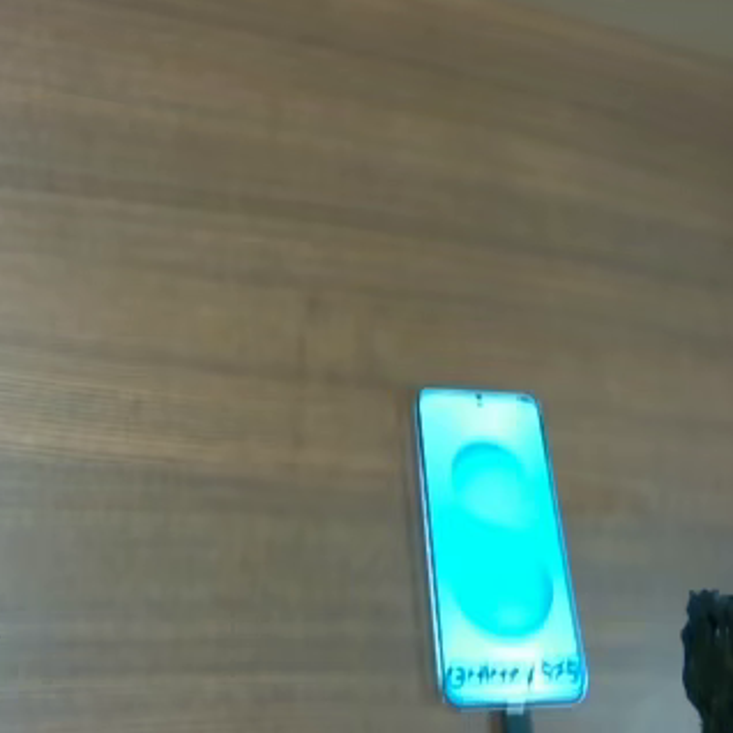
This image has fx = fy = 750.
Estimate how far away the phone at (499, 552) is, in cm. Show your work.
Actual size ~ 14.7 cm
Endpoints: (485, 392), (514, 706)
Size in pixels = sqrt((514 - 485)**2 + (706 - 392)**2) = 315 px
Distance from the camera = focal length * actual size / size in pixels = 750 * 14.7 / 315 = 35.0 cm
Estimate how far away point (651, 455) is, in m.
0.41
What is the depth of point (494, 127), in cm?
49.3
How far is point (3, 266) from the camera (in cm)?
35.0
